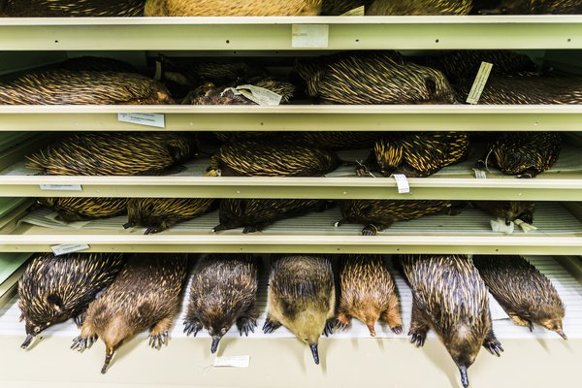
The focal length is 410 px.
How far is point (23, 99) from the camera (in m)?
0.862
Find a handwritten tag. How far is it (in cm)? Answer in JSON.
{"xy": [144, 119], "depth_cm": 80.6}
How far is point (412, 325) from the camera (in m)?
1.000
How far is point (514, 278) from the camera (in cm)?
104.7
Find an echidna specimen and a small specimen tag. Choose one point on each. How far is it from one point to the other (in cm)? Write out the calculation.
Echidna specimen: pixel (113, 153), depth ≈ 95.7 cm
Small specimen tag: pixel (257, 94), depth ≈ 85.2 cm
Gap across the image ≈ 36.4 cm
Depth gap = 95.7 − 85.2 = 10.5 cm
Straight-line distance = √(gap across the image² + depth gap²) = √(36.4² + 10.5²) = 37.9 cm
